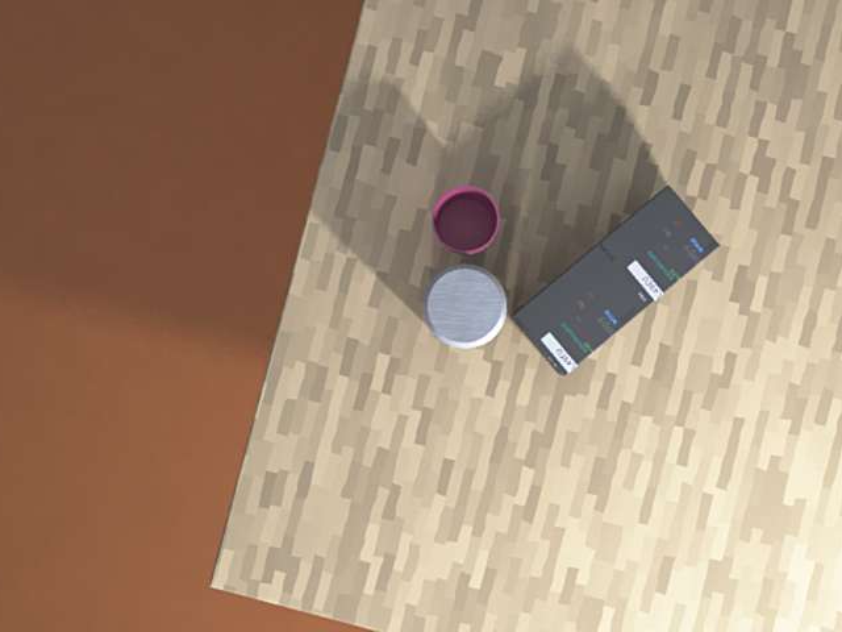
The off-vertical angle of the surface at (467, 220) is 90 deg.
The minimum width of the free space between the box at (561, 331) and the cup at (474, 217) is 2.3 in.
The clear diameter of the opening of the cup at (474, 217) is 2.1 in.
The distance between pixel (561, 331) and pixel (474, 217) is 5.5 in.
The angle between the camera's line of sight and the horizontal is 87 deg.
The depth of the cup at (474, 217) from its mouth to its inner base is 1.9 in.
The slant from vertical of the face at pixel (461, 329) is 90 deg.
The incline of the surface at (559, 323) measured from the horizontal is 0 deg.
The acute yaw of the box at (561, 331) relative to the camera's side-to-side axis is 40 deg.
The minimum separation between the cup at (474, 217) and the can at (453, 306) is 0.5 in.
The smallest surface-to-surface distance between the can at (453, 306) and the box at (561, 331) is 0.3 in.
